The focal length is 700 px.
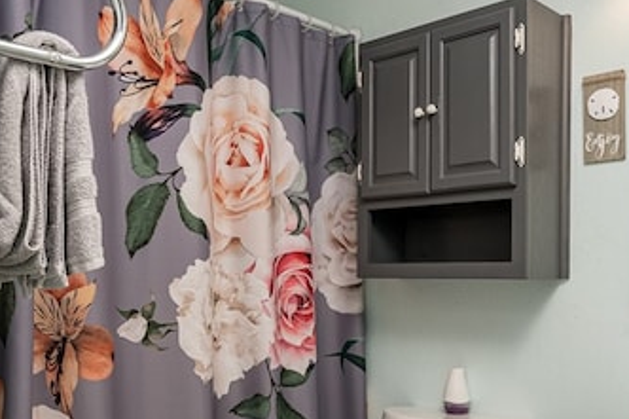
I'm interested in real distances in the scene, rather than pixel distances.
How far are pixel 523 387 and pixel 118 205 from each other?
1153 millimetres

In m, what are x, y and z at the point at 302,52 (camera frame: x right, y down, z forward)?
(-0.03, -0.48, 2.17)

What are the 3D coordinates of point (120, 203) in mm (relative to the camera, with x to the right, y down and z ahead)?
(-462, -11, 1730)

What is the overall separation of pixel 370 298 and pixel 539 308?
2.04ft

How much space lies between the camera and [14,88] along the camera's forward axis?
0.86 m

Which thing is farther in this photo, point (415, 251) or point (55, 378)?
point (415, 251)

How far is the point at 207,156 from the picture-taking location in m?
1.91

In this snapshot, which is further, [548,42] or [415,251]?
[415,251]

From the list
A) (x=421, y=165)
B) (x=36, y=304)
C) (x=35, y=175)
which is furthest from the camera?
(x=421, y=165)

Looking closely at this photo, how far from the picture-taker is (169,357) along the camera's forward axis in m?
1.79

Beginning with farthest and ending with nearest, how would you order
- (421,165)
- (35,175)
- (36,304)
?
(421,165) > (36,304) > (35,175)

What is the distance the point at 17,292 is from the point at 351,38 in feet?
4.27

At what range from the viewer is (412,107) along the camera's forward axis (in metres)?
1.92

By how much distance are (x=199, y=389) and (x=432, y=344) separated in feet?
2.31

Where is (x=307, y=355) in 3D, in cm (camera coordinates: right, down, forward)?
(-2, 44, 207)

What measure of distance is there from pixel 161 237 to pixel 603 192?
1123 mm

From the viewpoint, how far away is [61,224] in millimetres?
897

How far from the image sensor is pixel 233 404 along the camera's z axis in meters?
1.91

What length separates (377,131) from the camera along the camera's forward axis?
6.60 feet

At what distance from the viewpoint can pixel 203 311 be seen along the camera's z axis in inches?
73.8

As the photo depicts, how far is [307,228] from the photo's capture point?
212 cm

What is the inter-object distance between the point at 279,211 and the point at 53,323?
2.30 ft

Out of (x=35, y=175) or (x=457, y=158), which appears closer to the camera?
(x=35, y=175)
